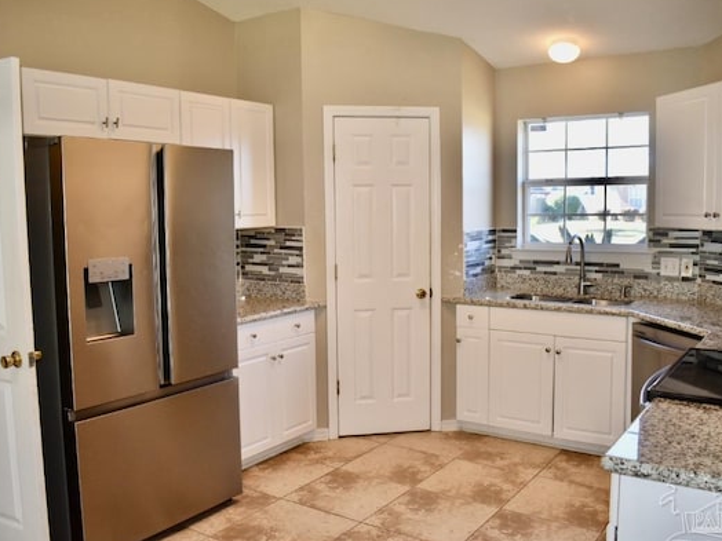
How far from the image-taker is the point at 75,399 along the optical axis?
8.42 feet

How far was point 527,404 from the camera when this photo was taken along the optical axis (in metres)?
4.04

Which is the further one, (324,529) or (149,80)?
(149,80)

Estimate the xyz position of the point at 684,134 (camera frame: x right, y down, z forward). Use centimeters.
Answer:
(165, -70, 356)

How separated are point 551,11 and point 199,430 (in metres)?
2.79

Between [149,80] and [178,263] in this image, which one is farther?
[149,80]

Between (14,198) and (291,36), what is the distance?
207cm

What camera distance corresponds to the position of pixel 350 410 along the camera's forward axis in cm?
420

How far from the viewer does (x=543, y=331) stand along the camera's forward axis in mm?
3939

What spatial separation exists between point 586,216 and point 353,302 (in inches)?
64.9

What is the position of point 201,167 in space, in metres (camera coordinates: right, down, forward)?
(-0.69, -0.45, 3.01)

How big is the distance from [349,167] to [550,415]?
185 cm

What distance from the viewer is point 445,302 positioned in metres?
4.22

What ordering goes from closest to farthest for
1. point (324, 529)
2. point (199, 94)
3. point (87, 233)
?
point (87, 233) < point (324, 529) < point (199, 94)

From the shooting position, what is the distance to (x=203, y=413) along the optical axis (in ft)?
10.2

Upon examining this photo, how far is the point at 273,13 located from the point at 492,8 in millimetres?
1259

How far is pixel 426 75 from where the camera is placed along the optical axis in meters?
4.15

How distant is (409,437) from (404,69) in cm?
221

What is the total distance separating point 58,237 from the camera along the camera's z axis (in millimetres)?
2522

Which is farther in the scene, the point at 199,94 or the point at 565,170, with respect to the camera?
the point at 565,170

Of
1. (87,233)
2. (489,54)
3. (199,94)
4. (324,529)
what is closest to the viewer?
(87,233)

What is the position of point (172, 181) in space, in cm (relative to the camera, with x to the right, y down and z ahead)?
(-78, -37, 287)

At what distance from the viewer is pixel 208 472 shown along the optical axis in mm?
3148
